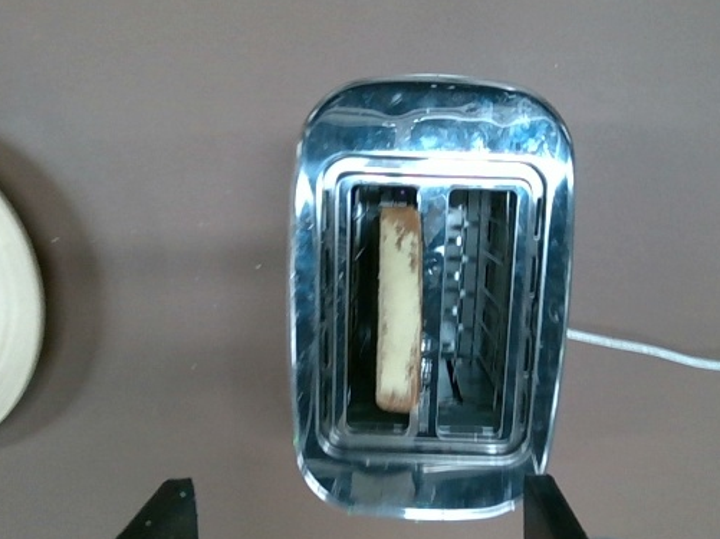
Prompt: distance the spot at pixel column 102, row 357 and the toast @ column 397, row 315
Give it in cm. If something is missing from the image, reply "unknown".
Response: around 35.4 centimetres

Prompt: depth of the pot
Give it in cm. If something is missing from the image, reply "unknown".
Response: unknown

